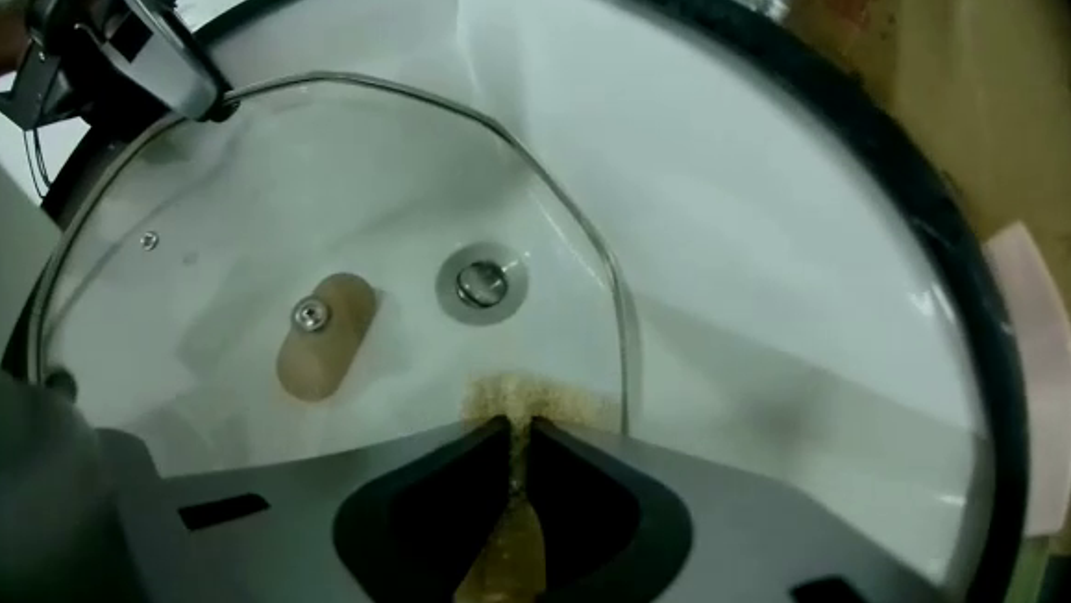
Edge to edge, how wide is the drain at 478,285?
About 60 mm across.
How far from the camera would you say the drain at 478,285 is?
The camera is 179 mm from the drain at 478,285.
